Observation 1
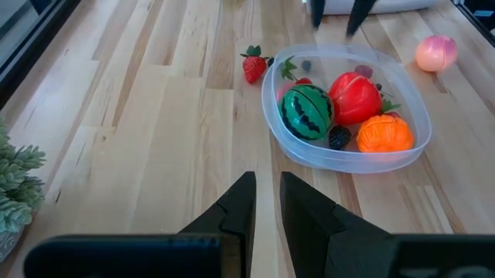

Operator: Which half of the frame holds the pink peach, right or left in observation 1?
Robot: right
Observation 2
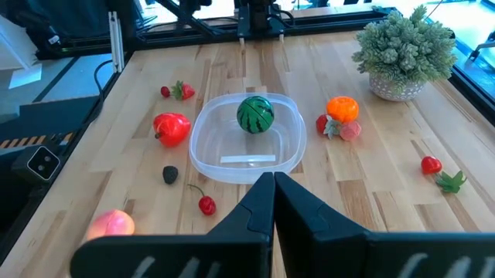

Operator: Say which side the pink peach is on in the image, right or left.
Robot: left
